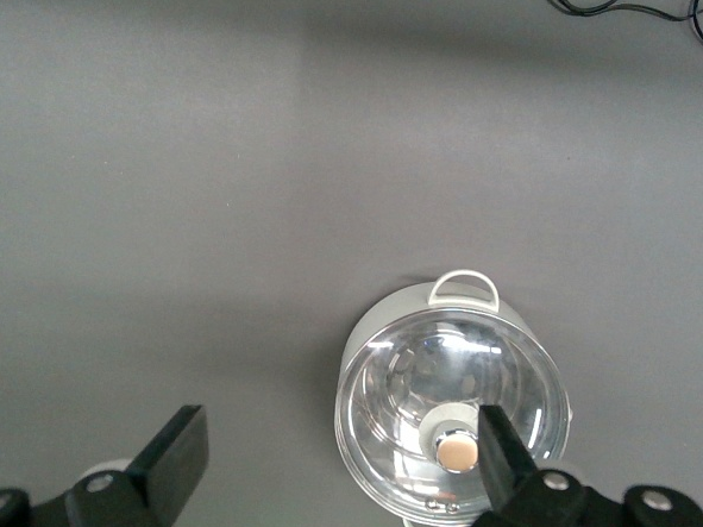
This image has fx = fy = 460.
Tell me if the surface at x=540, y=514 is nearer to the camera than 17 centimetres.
yes
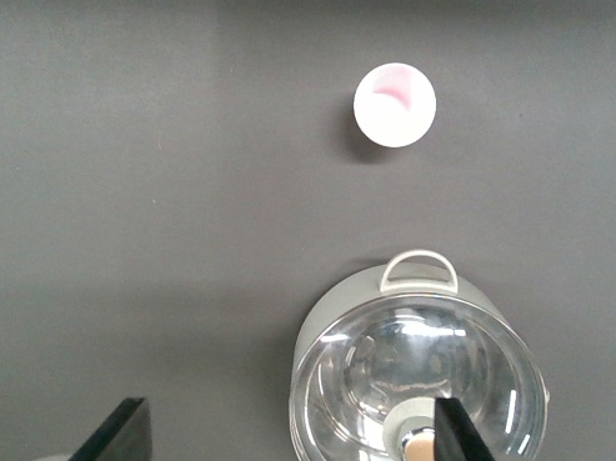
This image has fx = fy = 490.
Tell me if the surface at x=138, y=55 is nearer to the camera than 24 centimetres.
no
